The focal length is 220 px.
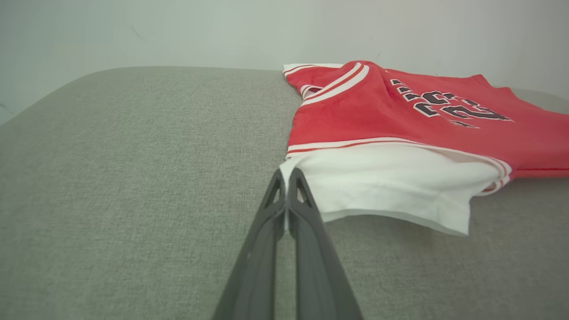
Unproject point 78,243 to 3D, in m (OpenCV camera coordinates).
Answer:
(-0.128, 0.043, 0.131)

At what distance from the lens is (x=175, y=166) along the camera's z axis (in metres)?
0.175

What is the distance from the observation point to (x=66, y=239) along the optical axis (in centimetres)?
13.1

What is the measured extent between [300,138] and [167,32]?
439 millimetres

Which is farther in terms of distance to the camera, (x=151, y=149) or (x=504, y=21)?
(x=504, y=21)

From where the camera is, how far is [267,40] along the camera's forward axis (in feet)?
1.523

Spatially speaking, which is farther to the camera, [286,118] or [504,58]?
[504,58]

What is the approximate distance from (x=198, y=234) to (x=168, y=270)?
2.6 centimetres

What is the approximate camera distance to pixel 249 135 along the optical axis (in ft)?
0.671

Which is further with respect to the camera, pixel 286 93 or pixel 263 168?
pixel 286 93

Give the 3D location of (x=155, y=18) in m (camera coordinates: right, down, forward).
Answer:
(-0.254, -0.315, 0.417)

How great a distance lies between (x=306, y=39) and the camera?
0.468m

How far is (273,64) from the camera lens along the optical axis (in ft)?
1.631

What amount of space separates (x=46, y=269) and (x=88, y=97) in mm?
222

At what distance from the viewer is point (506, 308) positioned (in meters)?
0.124

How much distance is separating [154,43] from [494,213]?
23.94 inches

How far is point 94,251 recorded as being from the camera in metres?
0.128
